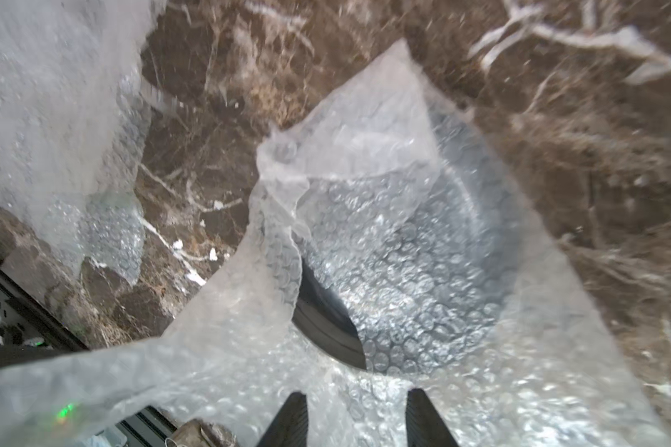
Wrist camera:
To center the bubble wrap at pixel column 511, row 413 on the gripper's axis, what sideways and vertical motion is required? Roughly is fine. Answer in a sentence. The gripper should go 0.09 m to the right and 0.07 m down.
